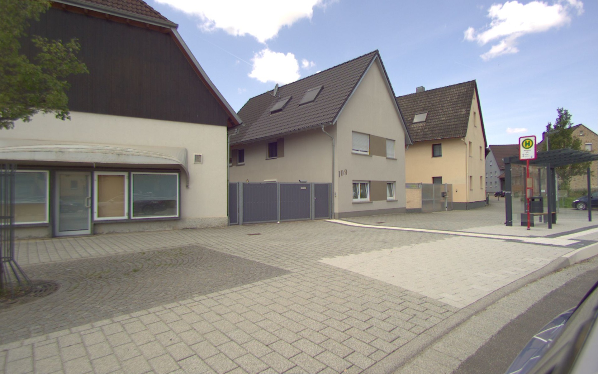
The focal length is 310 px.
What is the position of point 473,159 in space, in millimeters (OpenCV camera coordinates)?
(14118, -1862, 24471)

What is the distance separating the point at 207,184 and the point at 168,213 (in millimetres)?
1791

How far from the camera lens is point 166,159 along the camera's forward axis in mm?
10790

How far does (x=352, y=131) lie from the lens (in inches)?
647

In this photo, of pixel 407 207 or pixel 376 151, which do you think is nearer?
pixel 376 151

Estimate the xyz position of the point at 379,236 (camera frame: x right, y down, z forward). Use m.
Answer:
(2.54, 1.54, 9.34)

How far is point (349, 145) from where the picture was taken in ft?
52.8

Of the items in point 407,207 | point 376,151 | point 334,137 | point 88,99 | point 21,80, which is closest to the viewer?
point 21,80

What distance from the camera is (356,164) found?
1648cm

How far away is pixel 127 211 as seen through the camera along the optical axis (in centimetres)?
1069

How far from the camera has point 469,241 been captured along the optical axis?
7937 mm

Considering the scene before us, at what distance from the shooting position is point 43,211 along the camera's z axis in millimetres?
9682

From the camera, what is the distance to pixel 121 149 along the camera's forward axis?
10.4 meters

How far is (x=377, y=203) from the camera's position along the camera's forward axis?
17752mm

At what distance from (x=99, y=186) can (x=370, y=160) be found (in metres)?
13.0

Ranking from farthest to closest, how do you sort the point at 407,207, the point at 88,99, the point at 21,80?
the point at 407,207
the point at 88,99
the point at 21,80

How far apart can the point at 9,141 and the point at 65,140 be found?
4.41ft

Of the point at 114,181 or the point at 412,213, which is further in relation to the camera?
the point at 412,213

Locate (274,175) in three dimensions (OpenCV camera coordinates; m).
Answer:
(-1.25, -0.47, 18.92)

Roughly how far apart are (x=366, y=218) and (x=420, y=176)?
12998 mm

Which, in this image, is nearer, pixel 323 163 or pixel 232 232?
pixel 232 232

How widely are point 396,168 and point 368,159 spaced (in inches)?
120

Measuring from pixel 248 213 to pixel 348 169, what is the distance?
5.82 metres
